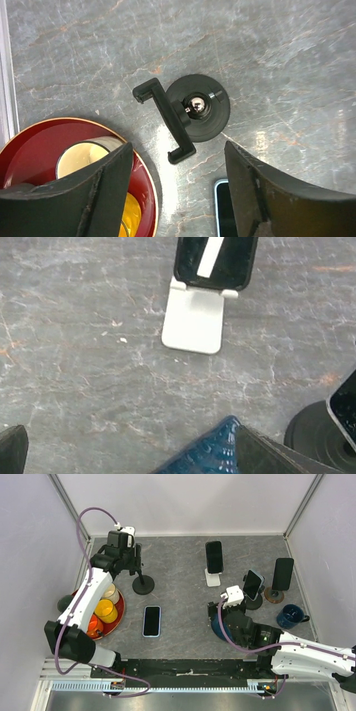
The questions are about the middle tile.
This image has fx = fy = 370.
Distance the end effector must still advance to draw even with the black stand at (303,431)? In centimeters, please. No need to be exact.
About 11 cm.
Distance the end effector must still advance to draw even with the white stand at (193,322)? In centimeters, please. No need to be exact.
About 25 cm.
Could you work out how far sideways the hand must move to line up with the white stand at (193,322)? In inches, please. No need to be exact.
3 in right.
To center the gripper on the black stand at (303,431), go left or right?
Going by the photo, right.
